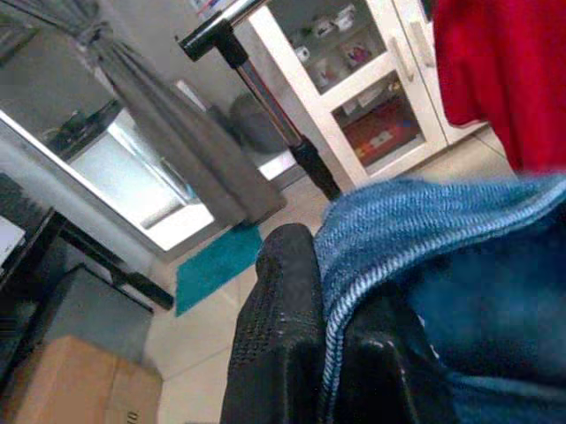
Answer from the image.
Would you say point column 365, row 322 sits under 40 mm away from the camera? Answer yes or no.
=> no
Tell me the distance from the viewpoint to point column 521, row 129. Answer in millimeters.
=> The camera is 544 mm from point column 521, row 129.
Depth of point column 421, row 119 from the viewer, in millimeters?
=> Around 1154 mm.
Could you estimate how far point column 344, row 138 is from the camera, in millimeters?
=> I'd say 1165 mm.
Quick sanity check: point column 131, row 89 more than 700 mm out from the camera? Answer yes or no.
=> yes
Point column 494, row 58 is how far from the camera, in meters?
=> It's 0.504 m away.
